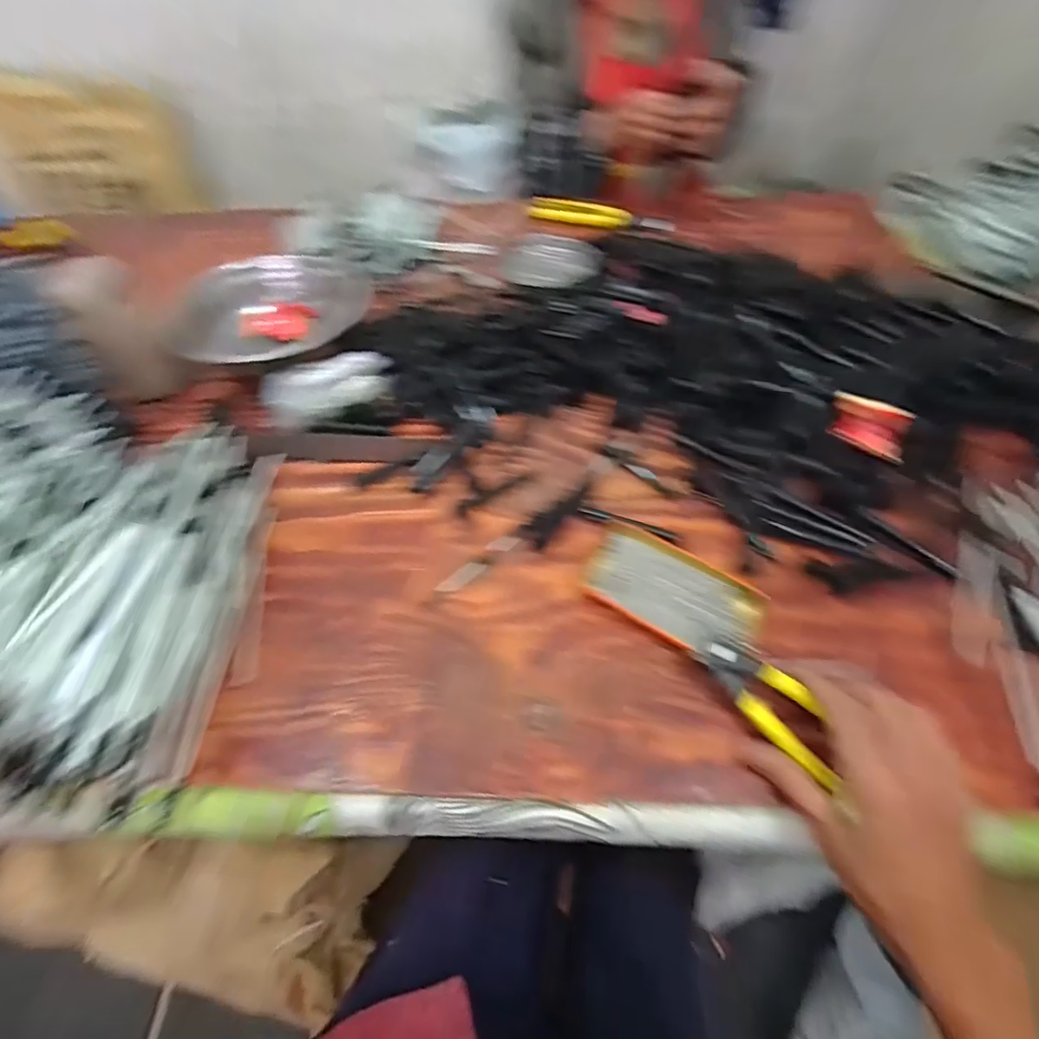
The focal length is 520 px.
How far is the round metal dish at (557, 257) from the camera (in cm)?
74.7
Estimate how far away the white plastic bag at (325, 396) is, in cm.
57.3
